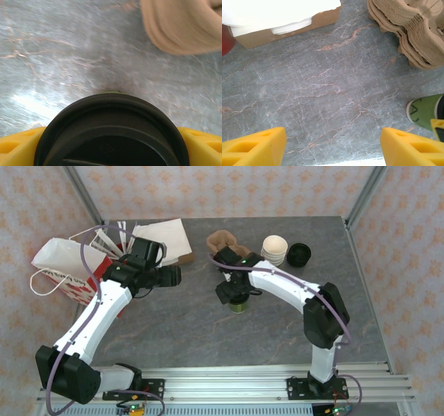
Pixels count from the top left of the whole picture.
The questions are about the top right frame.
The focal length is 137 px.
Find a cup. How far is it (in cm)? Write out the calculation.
Location: (426, 112)
Endpoints: (425, 96), (425, 128)
Span in the image = 128 - 96 = 32 px
Actual span ≈ 6.2 cm
Depth = focal length * actual span / span in the image = 137 * 6.2 / 32 = 26.5 cm
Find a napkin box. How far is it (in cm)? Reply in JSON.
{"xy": [291, 27], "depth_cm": 26.3}
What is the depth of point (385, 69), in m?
0.33
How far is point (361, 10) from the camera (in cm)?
33.7
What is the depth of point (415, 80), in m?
0.34
